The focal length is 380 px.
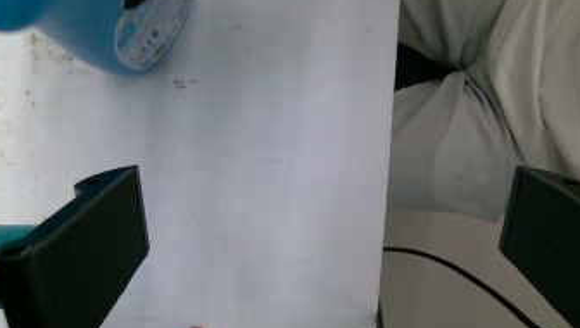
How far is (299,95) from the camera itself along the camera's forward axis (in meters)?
0.284

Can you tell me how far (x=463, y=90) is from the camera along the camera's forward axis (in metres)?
0.450

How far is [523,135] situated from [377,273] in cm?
23.1

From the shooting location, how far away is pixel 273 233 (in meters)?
0.290

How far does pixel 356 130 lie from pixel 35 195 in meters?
0.239

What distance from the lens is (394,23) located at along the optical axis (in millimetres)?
289

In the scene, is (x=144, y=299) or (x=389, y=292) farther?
(x=389, y=292)

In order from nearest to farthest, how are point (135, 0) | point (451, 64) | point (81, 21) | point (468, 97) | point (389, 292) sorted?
point (81, 21) < point (135, 0) < point (468, 97) < point (451, 64) < point (389, 292)

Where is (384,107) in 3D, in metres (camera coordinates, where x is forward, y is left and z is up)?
(0.294, -0.073, 0.044)

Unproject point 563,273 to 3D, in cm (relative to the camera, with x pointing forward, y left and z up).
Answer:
(7.9, -5.8, -2.3)

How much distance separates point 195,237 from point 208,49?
13.9 centimetres

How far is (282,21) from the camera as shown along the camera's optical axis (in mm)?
277

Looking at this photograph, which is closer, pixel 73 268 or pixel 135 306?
pixel 73 268

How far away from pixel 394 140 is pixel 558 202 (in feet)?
1.206

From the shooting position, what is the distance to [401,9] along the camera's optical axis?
1.481 ft

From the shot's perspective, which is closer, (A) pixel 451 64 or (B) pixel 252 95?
(B) pixel 252 95

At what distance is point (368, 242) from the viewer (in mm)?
302

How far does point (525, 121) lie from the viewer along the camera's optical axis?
0.392 metres

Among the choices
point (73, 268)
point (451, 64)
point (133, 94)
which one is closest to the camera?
point (73, 268)

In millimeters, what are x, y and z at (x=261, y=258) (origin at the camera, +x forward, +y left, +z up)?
(290, 22, -73)

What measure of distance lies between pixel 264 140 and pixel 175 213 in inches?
3.38

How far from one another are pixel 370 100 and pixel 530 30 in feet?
0.770

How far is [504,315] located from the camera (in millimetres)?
1071
